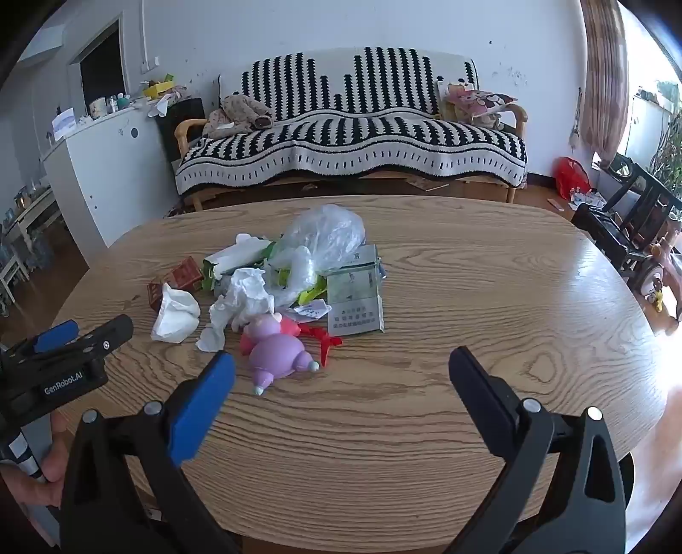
- Could you estimate the x, y, z coordinates of the purple toy pig relative to the camera? I'd like them in inches, and the axes are x forward, y right, z up.
= (8.7, -2.2, -2.4)
